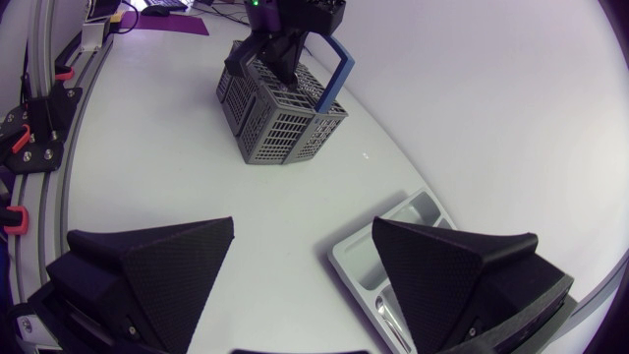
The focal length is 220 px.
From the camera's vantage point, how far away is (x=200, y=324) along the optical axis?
0.525 feet

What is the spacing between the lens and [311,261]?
0.926ft

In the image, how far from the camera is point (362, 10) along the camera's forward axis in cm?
79.9

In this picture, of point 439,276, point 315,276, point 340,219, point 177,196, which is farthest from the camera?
point 340,219

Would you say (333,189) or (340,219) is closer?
(340,219)

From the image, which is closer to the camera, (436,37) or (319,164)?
(319,164)

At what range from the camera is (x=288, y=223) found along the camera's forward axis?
1.005ft

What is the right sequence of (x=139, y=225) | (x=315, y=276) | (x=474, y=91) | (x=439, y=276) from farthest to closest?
1. (x=474, y=91)
2. (x=315, y=276)
3. (x=139, y=225)
4. (x=439, y=276)

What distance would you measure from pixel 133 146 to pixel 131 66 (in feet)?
0.83

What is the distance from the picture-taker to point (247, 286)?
0.22 meters

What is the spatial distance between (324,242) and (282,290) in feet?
0.35

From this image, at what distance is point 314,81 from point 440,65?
1.752 ft

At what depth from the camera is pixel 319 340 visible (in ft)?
0.67

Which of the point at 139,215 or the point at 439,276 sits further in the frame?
the point at 139,215

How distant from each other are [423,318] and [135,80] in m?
0.51

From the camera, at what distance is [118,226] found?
175mm

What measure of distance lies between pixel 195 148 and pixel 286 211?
0.546ft

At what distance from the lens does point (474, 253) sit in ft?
0.13

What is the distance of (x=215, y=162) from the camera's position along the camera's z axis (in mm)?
312

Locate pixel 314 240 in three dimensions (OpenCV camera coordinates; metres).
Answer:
(0.014, 0.107, 0.309)

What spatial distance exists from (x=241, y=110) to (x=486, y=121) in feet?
2.31

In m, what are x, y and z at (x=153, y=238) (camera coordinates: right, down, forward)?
(-0.041, 0.020, 0.048)

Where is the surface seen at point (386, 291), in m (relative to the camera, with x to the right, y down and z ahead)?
(0.121, 0.188, 0.280)
